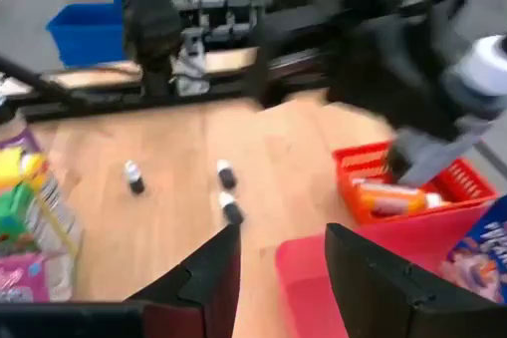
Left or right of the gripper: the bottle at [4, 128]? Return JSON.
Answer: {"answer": "left"}
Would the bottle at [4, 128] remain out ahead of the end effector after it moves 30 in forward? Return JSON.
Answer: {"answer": false}
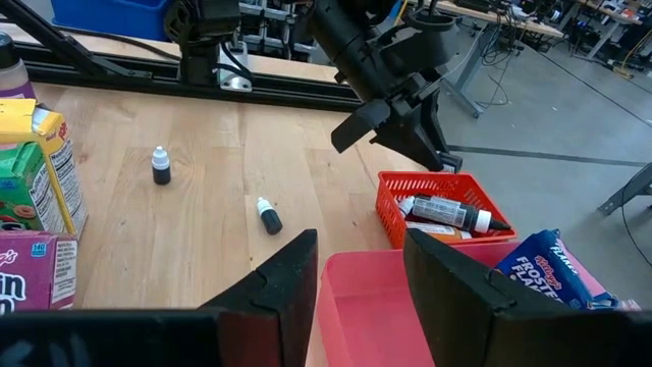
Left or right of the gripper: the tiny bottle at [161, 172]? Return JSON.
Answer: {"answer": "left"}
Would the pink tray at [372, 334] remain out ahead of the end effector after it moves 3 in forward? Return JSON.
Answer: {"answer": true}
